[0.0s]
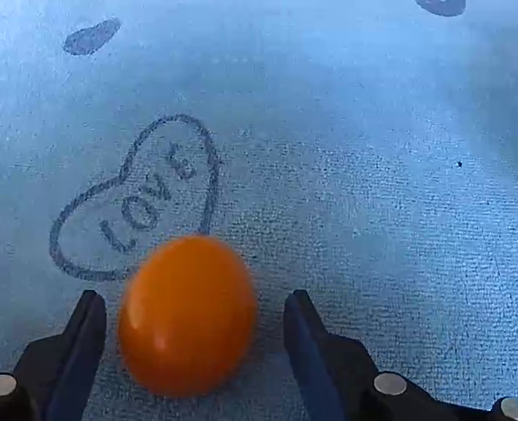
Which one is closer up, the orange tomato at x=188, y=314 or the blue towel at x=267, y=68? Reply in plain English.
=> It's the orange tomato.
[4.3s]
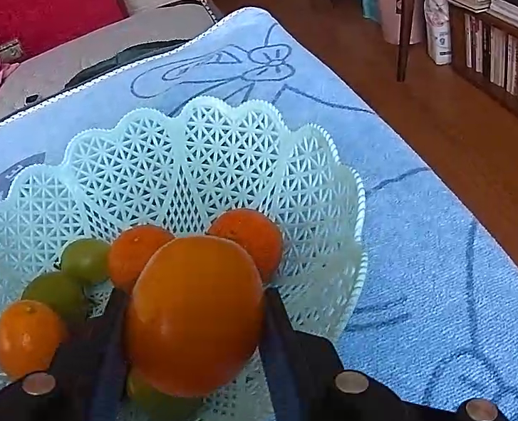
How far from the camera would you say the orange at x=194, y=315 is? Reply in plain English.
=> I'd estimate 3.9 in.
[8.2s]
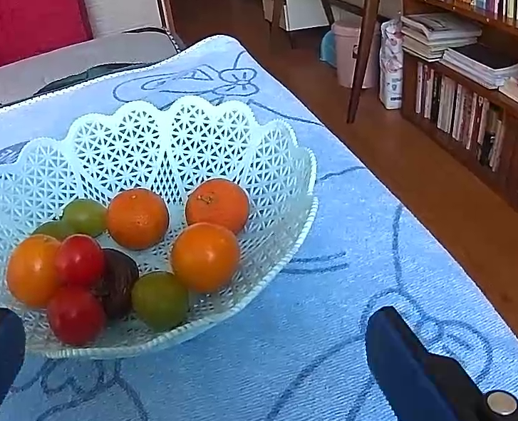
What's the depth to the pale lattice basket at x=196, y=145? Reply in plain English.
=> It's roughly 12.2 in from the lens.
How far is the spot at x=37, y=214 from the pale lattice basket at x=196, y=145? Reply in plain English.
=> I get 4.9 in.
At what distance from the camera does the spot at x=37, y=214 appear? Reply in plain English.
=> Somewhere near 10.9 in.
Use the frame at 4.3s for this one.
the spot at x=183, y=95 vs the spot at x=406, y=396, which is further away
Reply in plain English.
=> It would be the spot at x=183, y=95.
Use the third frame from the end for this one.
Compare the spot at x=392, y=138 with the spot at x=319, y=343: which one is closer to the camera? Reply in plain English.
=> The spot at x=319, y=343 is closest.
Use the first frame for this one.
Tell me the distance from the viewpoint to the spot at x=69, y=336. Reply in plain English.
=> The spot at x=69, y=336 sits about 3.5 in away.
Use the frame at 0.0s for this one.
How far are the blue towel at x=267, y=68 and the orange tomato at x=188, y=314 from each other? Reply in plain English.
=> It's about 5.5 in.
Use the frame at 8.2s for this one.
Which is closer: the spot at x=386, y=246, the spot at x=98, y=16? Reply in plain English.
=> The spot at x=386, y=246 is closest.
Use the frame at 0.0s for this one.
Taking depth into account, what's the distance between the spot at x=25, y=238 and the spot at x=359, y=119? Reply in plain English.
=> They're about 5.7 in apart.
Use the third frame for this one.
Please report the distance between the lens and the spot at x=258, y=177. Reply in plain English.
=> The depth is 11.0 in.
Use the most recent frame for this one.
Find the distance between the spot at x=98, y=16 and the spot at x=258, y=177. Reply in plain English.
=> Approximately 127.8 in.
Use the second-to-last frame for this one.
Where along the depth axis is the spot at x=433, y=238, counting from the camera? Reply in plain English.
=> I'd estimate 8.5 in.
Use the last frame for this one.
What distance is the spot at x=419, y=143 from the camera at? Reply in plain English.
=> It's roughly 67.5 in from the lens.
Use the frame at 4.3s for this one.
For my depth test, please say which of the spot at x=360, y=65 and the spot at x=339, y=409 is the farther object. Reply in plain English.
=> Farther: the spot at x=360, y=65
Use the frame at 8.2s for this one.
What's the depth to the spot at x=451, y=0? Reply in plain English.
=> 54.9 in or so.
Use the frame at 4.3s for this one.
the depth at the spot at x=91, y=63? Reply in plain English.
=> 64.2 in.
